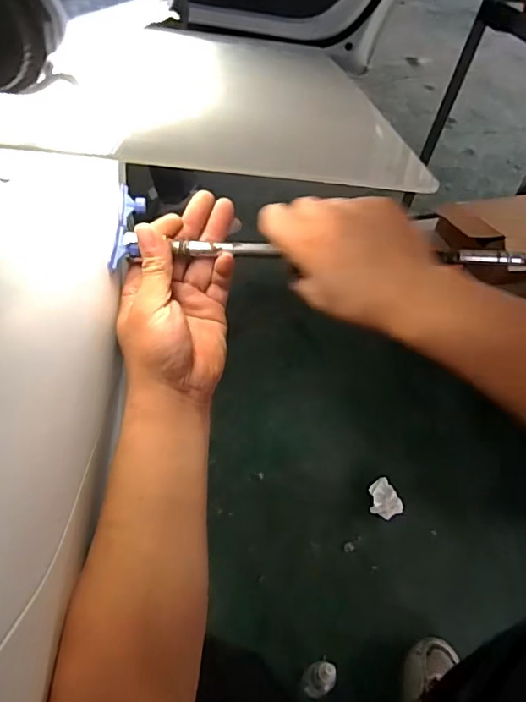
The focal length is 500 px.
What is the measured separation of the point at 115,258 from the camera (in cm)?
39.6

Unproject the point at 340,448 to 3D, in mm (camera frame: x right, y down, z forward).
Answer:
(172, 217, 1119)

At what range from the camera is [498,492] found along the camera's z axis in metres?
1.079

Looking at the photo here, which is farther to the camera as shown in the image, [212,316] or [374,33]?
[374,33]

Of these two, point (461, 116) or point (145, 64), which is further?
point (461, 116)

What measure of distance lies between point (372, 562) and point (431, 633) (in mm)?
147

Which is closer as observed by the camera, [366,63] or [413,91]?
[366,63]

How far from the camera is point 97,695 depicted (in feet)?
0.994

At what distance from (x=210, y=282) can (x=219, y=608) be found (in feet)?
2.219

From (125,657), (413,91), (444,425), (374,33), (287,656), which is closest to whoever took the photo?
(125,657)

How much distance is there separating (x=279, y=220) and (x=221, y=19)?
1.314 meters

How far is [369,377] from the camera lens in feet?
3.967

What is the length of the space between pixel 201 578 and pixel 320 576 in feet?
2.125

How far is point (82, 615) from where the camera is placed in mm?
323

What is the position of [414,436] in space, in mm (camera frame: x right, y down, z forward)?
(348, 195, 1153)

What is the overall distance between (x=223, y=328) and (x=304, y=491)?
27.27 inches

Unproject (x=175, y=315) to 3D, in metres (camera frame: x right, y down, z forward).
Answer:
(-0.066, -0.027, 0.380)

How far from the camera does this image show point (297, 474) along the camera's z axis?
106.0 centimetres

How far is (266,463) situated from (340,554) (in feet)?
0.751

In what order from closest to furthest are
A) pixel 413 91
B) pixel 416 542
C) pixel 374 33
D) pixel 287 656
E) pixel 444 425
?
pixel 287 656 < pixel 416 542 < pixel 444 425 < pixel 374 33 < pixel 413 91

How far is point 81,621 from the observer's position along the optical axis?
322 mm

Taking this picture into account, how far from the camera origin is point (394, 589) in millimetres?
909

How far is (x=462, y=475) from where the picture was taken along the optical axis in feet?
3.609
